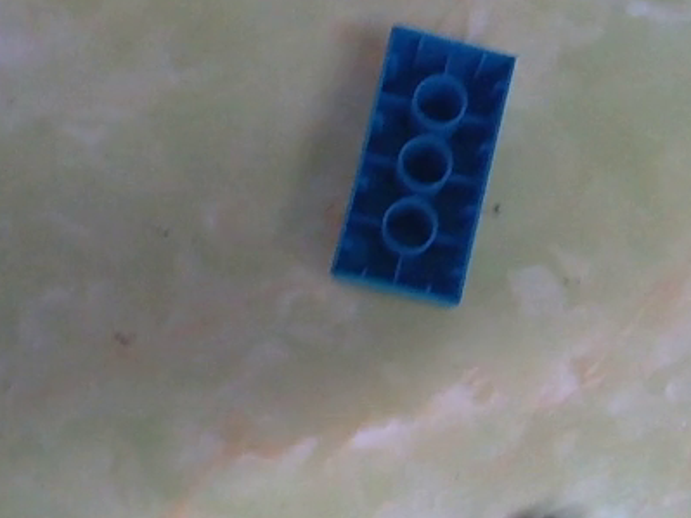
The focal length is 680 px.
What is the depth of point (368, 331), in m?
0.18
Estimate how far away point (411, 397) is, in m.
0.18
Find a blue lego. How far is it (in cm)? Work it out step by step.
Position in the image: (414, 207)
Edges: (394, 290), (456, 43)
Span in pixels = sqrt((456 - 394)^2 + (290 - 43)^2) = 255 px
Actual span ≈ 6.4 cm
Distance = focal length * actual span / span in pixels = 680 * 6.4 / 255 = 17.1 cm
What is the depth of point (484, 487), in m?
0.18
